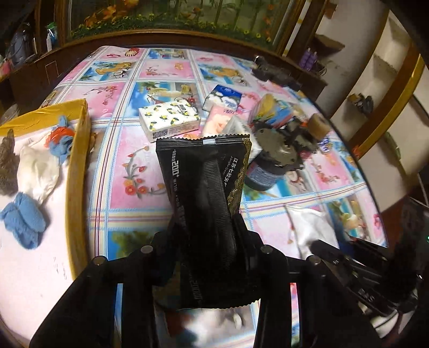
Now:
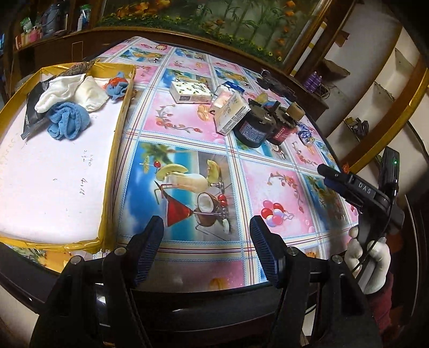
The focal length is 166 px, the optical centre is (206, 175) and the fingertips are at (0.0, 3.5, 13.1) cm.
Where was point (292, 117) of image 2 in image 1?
[315, 136]
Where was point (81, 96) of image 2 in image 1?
[30, 180]
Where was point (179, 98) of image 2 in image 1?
[152, 135]
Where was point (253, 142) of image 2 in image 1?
[267, 186]
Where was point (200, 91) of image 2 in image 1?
[180, 117]
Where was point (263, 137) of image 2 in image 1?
[280, 177]
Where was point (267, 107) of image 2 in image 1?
[281, 128]
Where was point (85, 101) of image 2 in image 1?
[38, 183]
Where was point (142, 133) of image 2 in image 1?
[110, 215]
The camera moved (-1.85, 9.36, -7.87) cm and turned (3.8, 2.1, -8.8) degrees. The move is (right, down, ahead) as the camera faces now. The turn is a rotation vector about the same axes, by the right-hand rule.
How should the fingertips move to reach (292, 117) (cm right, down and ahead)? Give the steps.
In image 1: (315, 136)
Lens distortion: too large to triangulate
Depth ≈ 27.3 cm
Right of the camera ≈ 16.6 cm
Down from the camera ≈ -11.2 cm
From the fingertips = (right, down, depth) - fingertips = (16.6, -11.2, 27.3) - (0.0, 3.5, 13.1) = (16.6, -14.7, 14.2) cm
If I closed now, would that point be between the fingertips? no
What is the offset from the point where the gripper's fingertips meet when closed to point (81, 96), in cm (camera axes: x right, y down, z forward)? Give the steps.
In image 1: (30, 180)
Lens distortion: too large to triangulate
Depth ≈ 16.8 cm
Right of the camera ≈ -18.2 cm
Down from the camera ≈ -11.5 cm
From the fingertips = (right, down, depth) - fingertips = (-18.2, -11.5, 16.8) - (0.0, 3.5, 13.1) = (-18.2, -15.0, 3.7) cm
If I closed now, would that point be between the fingertips? no
